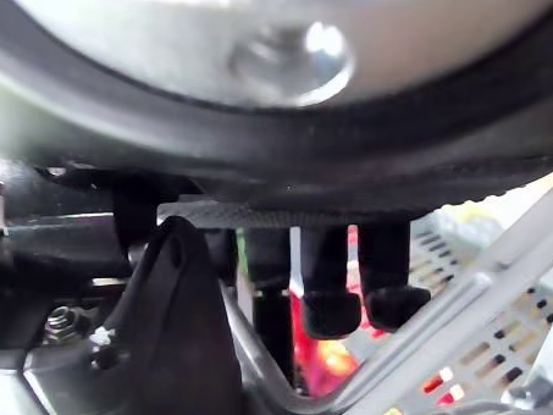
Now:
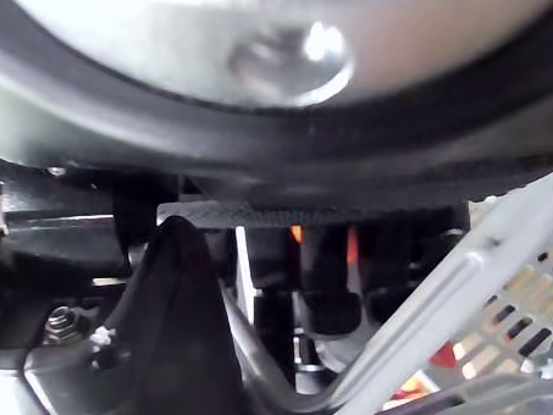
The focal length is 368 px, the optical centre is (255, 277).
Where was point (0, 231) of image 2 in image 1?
on the gripper
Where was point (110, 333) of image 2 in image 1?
on the gripper
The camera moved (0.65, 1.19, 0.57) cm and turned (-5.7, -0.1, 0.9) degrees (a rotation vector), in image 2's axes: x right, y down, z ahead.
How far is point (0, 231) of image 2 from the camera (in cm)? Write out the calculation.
Match in image 1: it moves with the camera, so can't triangulate
Depth ≈ 6.0 cm
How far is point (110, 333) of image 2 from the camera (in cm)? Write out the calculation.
Match in image 1: it moves with the camera, so can't triangulate
Depth ≈ 4.9 cm
